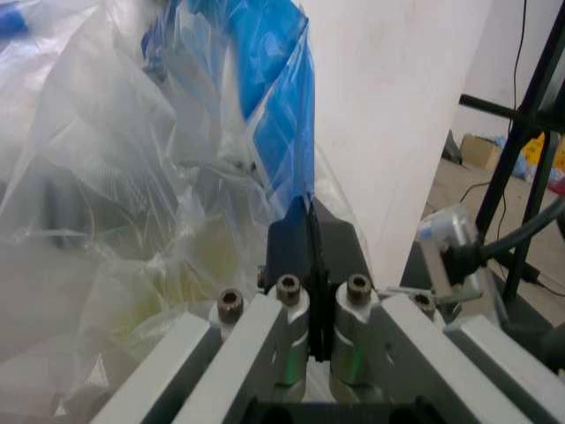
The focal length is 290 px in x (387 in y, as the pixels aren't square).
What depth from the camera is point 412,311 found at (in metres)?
0.073

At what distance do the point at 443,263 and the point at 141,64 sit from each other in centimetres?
24.2

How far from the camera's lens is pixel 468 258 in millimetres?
183

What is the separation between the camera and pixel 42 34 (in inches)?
7.61

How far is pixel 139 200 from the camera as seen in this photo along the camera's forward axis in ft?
0.765

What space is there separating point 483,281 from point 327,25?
0.268m

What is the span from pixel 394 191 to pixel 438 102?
5.34 inches

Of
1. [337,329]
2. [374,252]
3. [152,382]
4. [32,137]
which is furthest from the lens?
[374,252]

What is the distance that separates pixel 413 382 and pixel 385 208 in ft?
1.578

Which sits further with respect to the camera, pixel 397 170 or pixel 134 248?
pixel 397 170

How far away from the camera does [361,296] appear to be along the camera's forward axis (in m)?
0.086

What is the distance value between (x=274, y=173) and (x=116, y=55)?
0.154m

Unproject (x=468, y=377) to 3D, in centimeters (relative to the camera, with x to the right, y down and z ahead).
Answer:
(3.8, 2.5, 5.8)

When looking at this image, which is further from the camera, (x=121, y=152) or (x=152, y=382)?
(x=121, y=152)

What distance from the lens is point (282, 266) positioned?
0.327 feet

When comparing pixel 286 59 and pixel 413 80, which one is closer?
pixel 286 59

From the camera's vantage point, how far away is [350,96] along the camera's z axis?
1.298ft

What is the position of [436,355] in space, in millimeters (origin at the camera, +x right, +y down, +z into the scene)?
(34, 23, 63)

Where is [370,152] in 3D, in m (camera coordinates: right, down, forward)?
(0.141, -0.073, 0.452)

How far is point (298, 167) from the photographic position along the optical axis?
0.452 ft

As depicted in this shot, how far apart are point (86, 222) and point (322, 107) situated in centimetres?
28.1

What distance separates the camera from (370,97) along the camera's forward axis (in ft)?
1.362

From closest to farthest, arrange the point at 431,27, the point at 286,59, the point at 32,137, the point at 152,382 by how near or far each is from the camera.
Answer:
the point at 152,382, the point at 286,59, the point at 32,137, the point at 431,27
